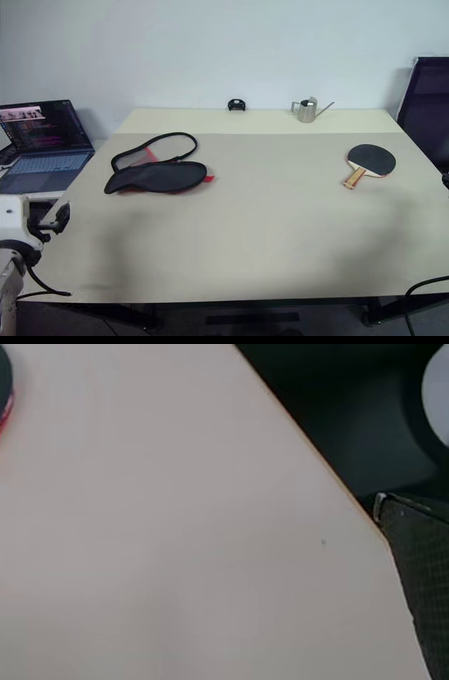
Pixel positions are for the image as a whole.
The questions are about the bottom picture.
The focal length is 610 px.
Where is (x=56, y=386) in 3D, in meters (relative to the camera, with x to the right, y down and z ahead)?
(-0.084, -0.064, 0.294)

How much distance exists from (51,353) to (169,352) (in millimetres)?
64

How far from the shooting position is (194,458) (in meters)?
0.264

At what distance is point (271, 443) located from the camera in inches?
10.85

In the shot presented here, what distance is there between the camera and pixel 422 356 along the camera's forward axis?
0.879 meters

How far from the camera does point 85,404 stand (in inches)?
11.25

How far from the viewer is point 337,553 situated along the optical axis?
229 millimetres

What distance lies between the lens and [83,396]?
28.9 centimetres

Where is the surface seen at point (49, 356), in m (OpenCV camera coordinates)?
(-0.093, -0.084, 0.312)

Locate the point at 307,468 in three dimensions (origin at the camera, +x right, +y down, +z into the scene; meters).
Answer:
(0.034, -0.019, 0.265)

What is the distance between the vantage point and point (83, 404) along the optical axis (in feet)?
0.937

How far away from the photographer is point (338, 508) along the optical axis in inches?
9.79

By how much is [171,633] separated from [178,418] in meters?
0.119

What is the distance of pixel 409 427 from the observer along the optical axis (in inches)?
35.18
